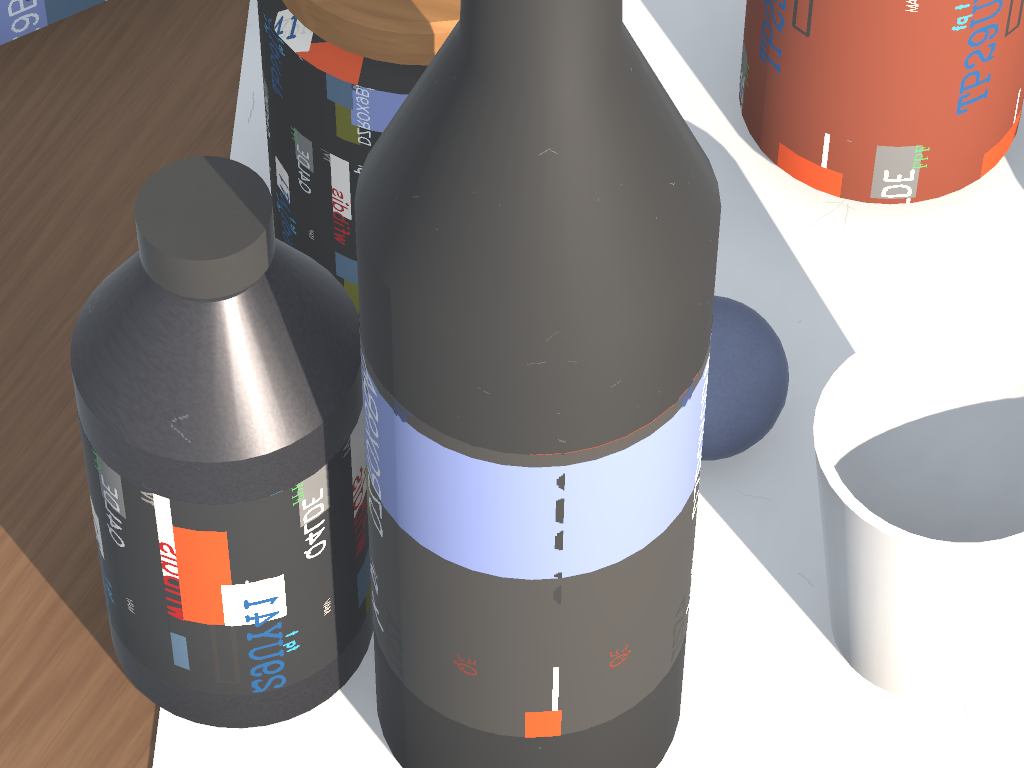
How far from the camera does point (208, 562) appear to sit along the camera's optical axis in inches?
31.96

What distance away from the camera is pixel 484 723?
0.818 metres

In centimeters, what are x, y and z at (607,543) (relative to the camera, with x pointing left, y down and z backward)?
(-2.1, 3.5, -76.4)

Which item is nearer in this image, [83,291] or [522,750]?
[522,750]

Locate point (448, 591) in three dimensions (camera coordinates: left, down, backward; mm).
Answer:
(14, 46, -781)

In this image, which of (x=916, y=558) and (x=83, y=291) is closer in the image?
(x=916, y=558)

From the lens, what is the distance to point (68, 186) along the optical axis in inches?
38.51

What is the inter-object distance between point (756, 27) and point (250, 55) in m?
0.152

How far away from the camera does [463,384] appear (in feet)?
2.361

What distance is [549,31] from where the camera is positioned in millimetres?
665

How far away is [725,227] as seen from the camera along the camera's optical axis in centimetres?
96.9

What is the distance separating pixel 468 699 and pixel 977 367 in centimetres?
15.0

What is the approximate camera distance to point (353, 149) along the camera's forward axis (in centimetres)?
88.1

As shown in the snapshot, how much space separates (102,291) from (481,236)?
5.33 inches

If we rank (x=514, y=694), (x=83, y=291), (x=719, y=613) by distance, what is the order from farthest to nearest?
(x=83, y=291), (x=719, y=613), (x=514, y=694)

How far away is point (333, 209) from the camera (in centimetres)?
90.5

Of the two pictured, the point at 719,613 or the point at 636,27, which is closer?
the point at 719,613

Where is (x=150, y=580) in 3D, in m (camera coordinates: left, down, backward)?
(0.085, 0.046, -0.826)

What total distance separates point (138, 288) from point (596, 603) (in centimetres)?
12.3

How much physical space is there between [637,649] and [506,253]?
144 mm

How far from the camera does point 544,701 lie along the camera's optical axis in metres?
0.808

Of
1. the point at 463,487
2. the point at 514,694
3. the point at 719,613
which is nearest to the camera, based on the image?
the point at 463,487

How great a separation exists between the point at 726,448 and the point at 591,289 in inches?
8.10
